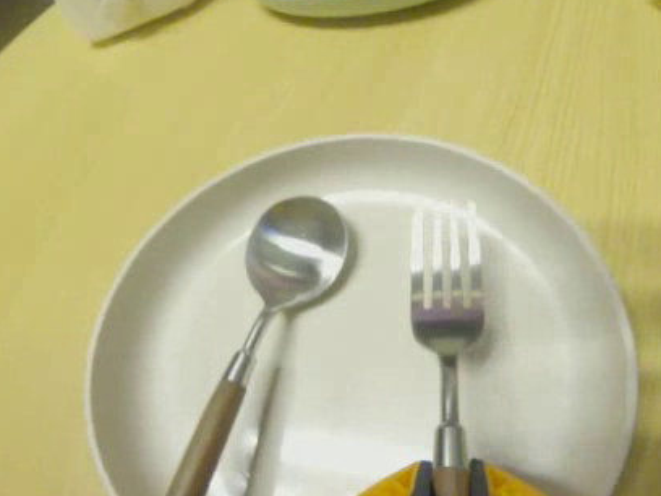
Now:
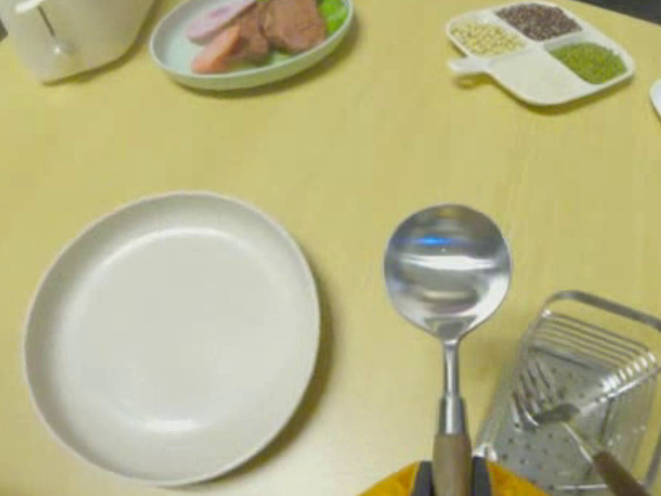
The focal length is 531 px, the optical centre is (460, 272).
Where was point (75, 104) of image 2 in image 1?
[141, 60]
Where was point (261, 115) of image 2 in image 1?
[414, 43]
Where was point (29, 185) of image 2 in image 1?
[87, 162]
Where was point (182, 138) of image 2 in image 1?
[306, 78]
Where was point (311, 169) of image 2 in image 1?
[513, 103]
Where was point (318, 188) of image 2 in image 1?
[532, 128]
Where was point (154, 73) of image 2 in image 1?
[247, 11]
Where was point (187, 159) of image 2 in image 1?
[319, 103]
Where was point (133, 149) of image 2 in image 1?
[235, 99]
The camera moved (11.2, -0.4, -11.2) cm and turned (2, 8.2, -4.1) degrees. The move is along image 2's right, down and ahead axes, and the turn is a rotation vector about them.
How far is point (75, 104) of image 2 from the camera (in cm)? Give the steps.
In image 1: (141, 60)
Lens distortion: too large to triangulate
Depth by eye ≈ 42.2 cm
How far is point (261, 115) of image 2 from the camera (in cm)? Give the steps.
In image 1: (414, 43)
Lens distortion: too large to triangulate
Depth by eye ≈ 42.4 cm
